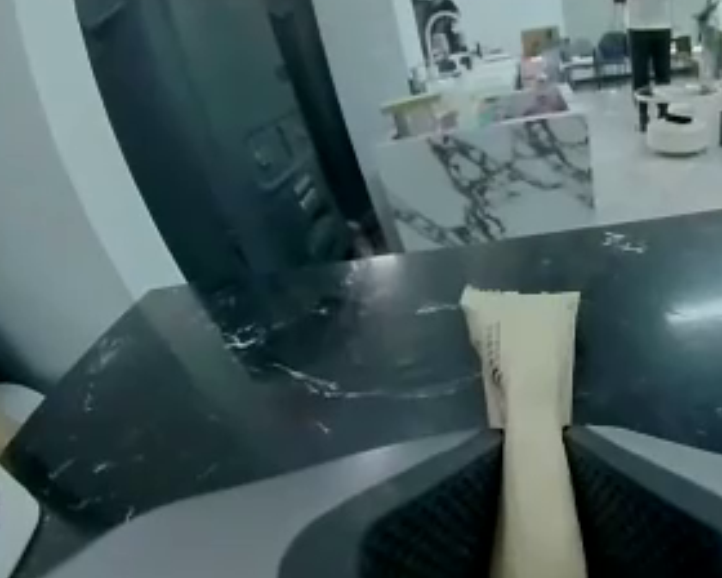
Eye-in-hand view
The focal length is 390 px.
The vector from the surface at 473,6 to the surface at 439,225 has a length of 5532mm.
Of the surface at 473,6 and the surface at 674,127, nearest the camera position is the surface at 674,127.
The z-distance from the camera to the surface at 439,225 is 881mm.
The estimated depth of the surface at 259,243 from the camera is 901mm.
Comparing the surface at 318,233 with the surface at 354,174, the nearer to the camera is the surface at 318,233.
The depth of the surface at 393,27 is 1002mm.
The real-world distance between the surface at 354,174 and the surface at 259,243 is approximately 641mm.
